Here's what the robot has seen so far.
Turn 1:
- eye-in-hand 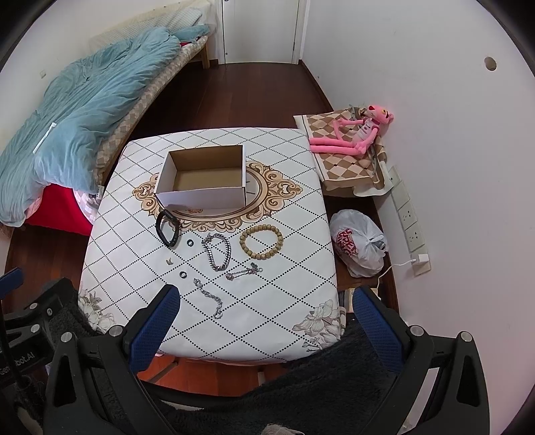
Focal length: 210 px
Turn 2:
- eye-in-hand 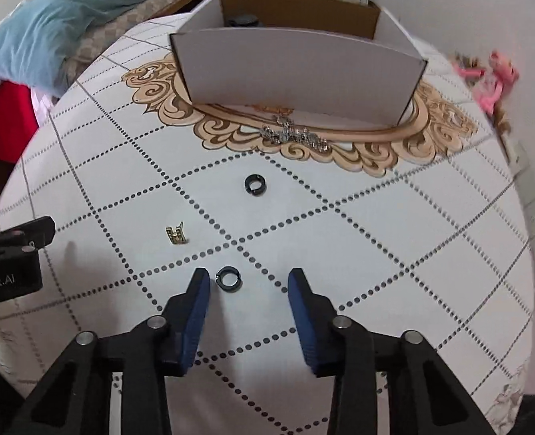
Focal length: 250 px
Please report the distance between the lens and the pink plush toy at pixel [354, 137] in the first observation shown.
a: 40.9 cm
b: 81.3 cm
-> b
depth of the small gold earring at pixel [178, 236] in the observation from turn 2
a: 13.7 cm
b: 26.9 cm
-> a
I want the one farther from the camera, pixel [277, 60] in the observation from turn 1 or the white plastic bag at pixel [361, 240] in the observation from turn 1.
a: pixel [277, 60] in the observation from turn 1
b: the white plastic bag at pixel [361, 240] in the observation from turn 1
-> a
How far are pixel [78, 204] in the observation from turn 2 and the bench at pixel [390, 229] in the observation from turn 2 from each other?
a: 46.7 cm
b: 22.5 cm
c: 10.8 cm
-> b
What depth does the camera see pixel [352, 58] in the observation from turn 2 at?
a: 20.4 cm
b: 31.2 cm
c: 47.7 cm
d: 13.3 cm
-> d
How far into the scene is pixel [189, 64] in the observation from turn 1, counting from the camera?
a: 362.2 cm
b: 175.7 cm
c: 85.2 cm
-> b
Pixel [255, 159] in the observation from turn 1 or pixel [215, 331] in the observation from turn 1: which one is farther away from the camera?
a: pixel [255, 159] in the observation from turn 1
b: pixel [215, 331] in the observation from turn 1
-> a
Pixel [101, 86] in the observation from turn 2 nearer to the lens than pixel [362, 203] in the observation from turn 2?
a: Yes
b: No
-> b
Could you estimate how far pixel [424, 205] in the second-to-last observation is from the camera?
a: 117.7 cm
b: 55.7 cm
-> b
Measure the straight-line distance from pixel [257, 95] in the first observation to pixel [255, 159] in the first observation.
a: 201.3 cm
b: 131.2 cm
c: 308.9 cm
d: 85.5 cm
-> b
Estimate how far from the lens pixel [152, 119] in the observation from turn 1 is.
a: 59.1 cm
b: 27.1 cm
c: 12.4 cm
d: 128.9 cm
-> d
